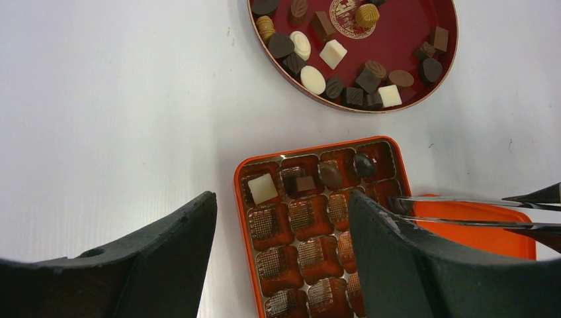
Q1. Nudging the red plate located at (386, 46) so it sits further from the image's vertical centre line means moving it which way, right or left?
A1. Right.

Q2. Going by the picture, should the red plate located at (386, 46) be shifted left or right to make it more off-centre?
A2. Right.

